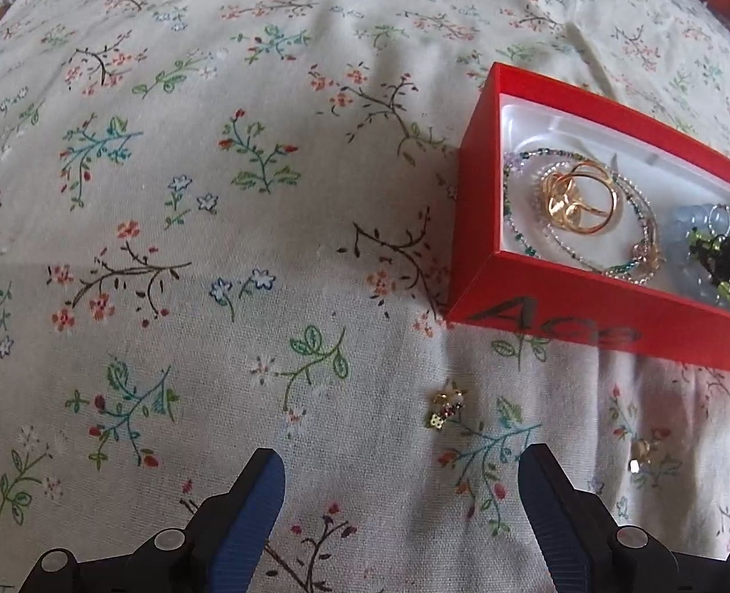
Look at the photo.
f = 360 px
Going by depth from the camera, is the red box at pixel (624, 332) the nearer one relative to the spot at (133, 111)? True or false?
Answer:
true
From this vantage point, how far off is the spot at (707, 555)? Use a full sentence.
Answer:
The range from the camera to the spot at (707, 555) is 12.2 cm.
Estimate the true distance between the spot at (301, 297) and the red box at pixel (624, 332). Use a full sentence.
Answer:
From the spot at (301, 297) to the red box at pixel (624, 332) it is 12.8 cm.
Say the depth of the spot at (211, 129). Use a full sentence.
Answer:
The distance between the lens and the spot at (211, 129) is 18.2 cm.
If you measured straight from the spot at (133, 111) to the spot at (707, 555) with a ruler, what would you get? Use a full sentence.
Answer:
The vector from the spot at (133, 111) to the spot at (707, 555) has a length of 36.4 cm.
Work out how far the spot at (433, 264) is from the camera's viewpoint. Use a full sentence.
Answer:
In camera coordinates, the spot at (433, 264) has a depth of 16.9 cm.
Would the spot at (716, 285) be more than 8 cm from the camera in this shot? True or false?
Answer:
true
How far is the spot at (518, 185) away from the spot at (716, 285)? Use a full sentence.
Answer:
The distance of the spot at (518, 185) from the spot at (716, 285) is about 9.5 cm.
